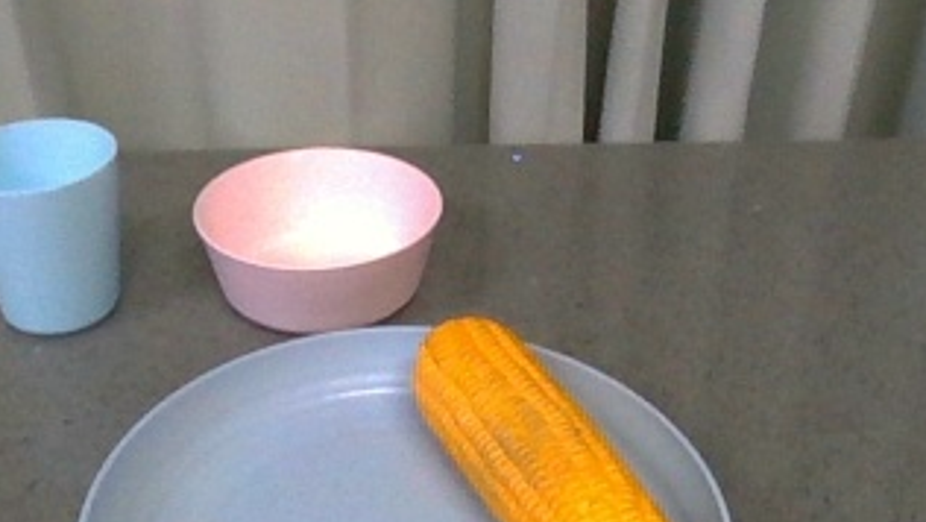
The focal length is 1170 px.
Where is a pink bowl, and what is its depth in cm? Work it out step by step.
Location: (320, 230)
Endpoints: (200, 240), (432, 240)
Span in the image = 432 − 200 = 232 px
Real span ≈ 11.2 cm
Distance from the camera = focal length × real span ÷ span in the image = 1170 × 11.2 ÷ 232 = 56.5 cm
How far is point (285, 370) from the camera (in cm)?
48.7
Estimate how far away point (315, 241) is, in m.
0.61
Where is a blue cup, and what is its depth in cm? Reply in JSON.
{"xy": [36, 224], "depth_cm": 51.2}
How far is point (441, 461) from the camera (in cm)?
46.5
